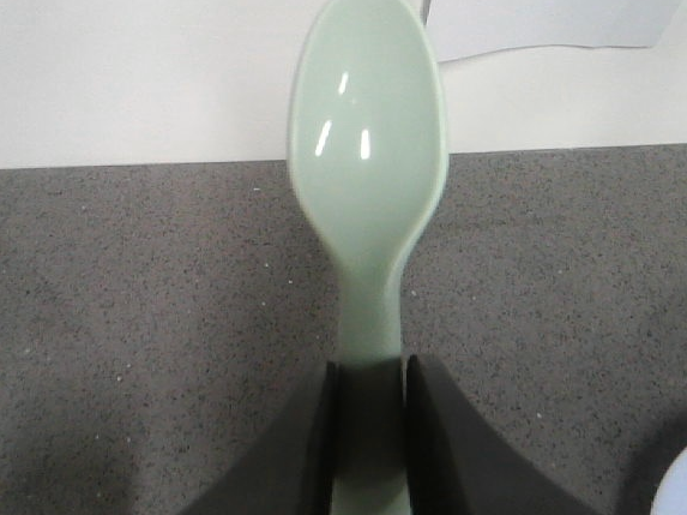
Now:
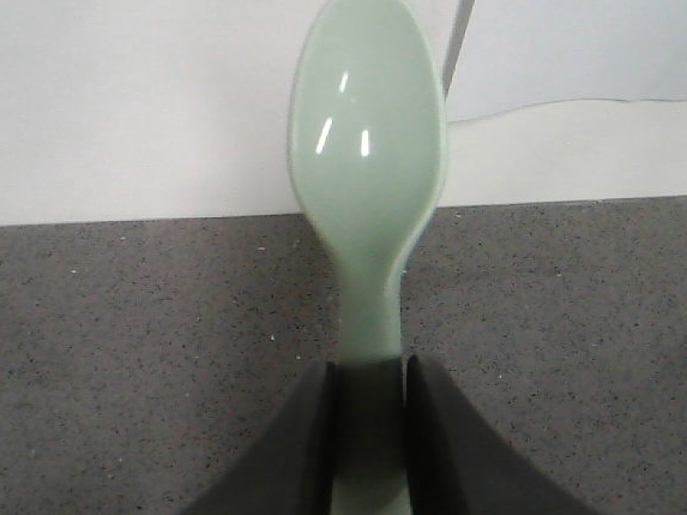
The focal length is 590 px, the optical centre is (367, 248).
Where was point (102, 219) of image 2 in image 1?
[109, 163]
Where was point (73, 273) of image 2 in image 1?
[83, 208]
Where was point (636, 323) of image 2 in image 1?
[599, 253]
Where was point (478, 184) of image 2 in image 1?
[457, 131]
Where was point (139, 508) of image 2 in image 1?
[146, 404]
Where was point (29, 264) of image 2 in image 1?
[42, 201]
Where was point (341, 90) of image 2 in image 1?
moved
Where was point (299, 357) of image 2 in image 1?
[291, 281]
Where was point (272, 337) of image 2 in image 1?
[267, 265]
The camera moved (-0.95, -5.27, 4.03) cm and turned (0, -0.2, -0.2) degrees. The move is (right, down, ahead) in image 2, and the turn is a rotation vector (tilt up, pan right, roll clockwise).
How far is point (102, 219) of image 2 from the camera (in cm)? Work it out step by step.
Match in image 1: (109, 163)
Lens distortion: small
Without the rotation = (109, 163) rotated by (0, 0.2, 0.2) degrees = (112, 162)
Disparity in y = 162 − 219 = -57 px
Pixels from centre = 162 − 248 = -86 px
Depth = (focal length × move down − pixels from centre × move ahead) / disparity = (590 × (-5.27) − (-86) × 4.03) / (-57) = (-3109.3 − (-346.58)) / (-57) = -2762.72 / (-57) = 48.5 cm
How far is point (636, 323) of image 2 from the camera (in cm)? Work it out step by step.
Match in image 1: (599, 253)
Lens distortion: small
Without the rotation = (599, 253) rotated by (0, 0.2, 0.2) degrees = (601, 254)
Disparity in y = 254 − 323 = -69 px
Pixels from centre = 254 − 248 = 6 px
Depth = (focal length × move down − pixels from centre × move ahead) / disparity = (590 × (-5.27) − 6 × 4.03) / (-69) = (-3109.3 − 24.18) / (-69) = -3133.48 / (-69) = 45.4 cm
